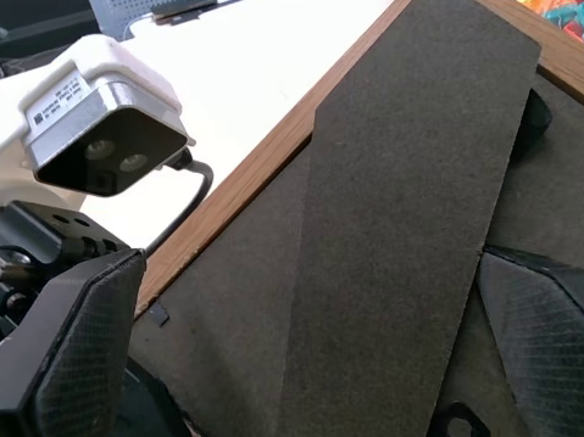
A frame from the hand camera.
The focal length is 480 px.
1. Give the depth of point column 94, row 286 relative to the camera.
~8 centimeters.
2. What distance is point column 87, row 55 from the camera at?
~13 centimeters.
3. What depth does the camera see point column 478, row 258 at?
~11 centimeters.
4. If I'm looking through this camera, how far away is point column 279, row 387?
~11 centimeters.
5. Point column 87, row 55 to point column 279, row 387, how far?
~10 centimeters.
6. Can you tell how far point column 289, row 426 is from the camera?
~11 centimeters.
7. What is the depth value of point column 381, row 381?
~10 centimeters.
